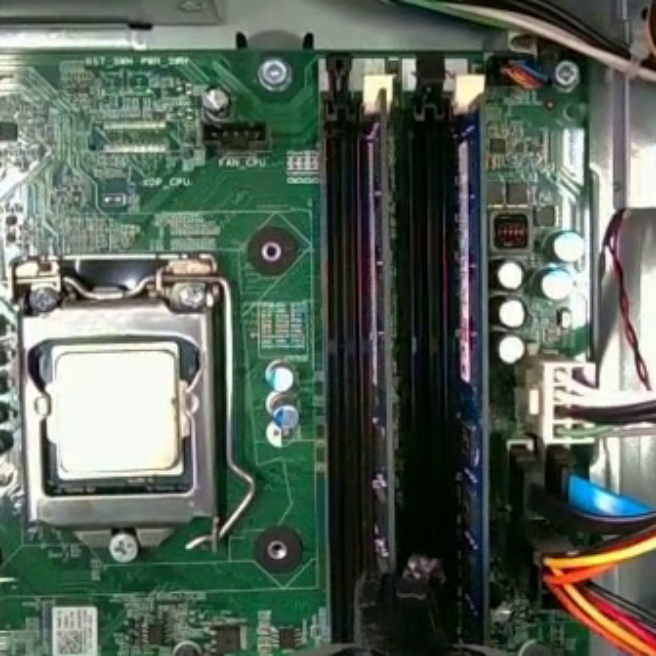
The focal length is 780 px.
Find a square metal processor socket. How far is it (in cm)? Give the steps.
Location: (118, 420)
Opposite edges: (112, 343), (118, 477)
Size in the image = √((118 - 112)² + (477 - 343)²) = 134 px
Actual size ≈ 3.3 cm
Distance = focal length · actual size / size in the image = 780 · 3.3 / 134 = 19.2 cm
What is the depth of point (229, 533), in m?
0.195
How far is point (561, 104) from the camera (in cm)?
19.5
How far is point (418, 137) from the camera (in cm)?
18.5
